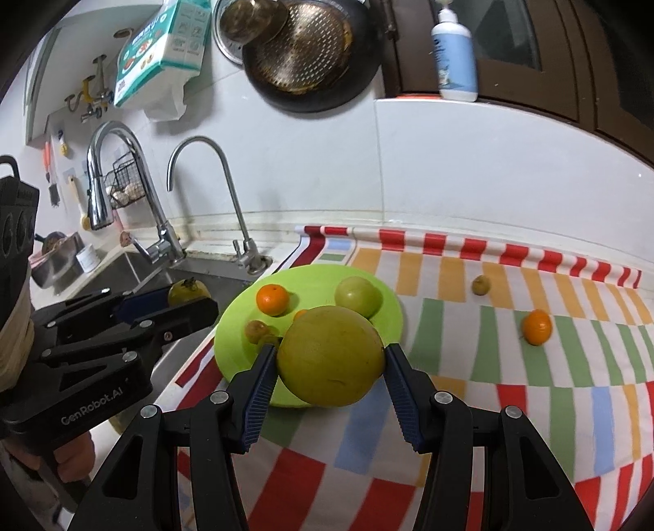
From the camera's point of view, which is nearer: the small brownish fruit at (482, 284) or the large yellow-green pear at (331, 361)? -> The large yellow-green pear sits closer.
The spot at (393, 440) and the plate at (388, 316): which of them is farther from the lens? -> The farther one is the plate at (388, 316).
please estimate depth for the spot at (170, 388) -> Roughly 23.8cm from the viewpoint.
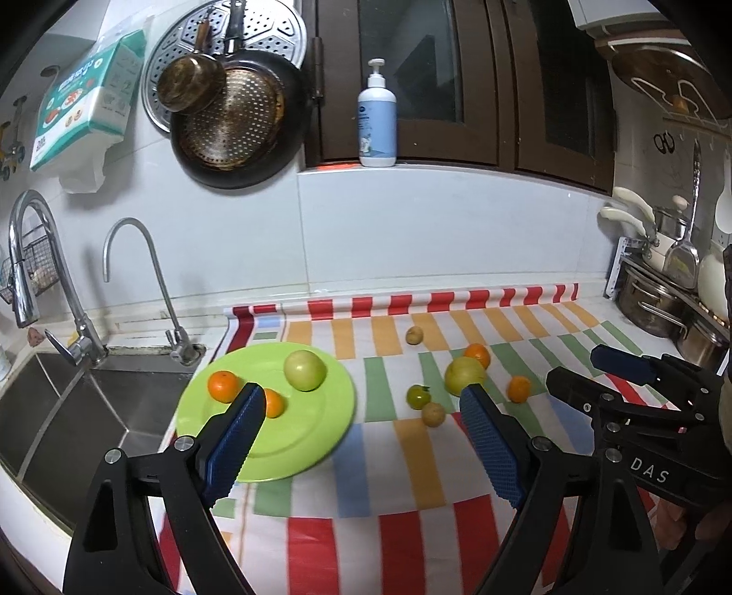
From the camera's point of view, which is nearer: the spot at (432, 484) or the spot at (355, 174)? -> The spot at (432, 484) sits closer.
The spot at (384, 163) and the spot at (512, 260): which of them is farther from the lens? -> The farther one is the spot at (512, 260).
please estimate depth for the spot at (123, 275) -> Roughly 41.8cm from the viewpoint.
